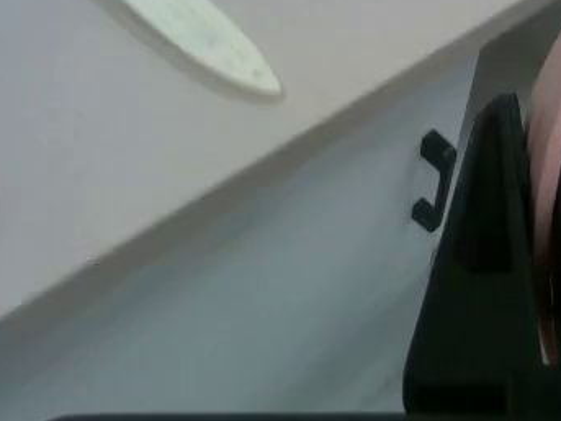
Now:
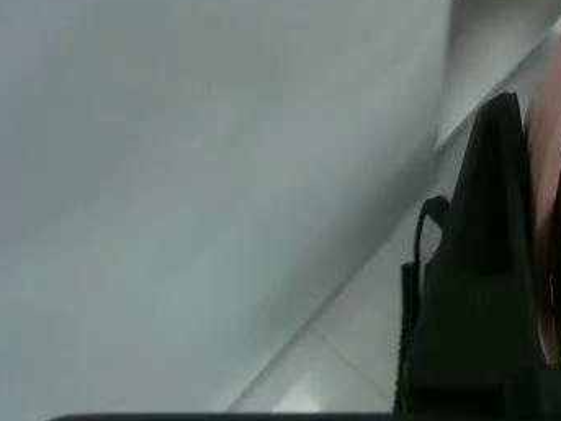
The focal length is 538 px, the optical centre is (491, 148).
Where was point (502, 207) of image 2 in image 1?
on the gripper
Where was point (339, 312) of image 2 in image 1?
out of view
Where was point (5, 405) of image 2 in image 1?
out of view
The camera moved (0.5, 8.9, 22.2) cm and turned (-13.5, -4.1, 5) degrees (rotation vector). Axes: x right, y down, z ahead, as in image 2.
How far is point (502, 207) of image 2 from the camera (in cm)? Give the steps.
Same point in image 1: it moves with the camera, so can't triangulate
Estimated depth ≈ 9.3 cm
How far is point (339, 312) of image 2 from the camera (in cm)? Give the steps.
Same point in image 1: out of view, so can't triangulate
Estimated depth ≈ 64.2 cm
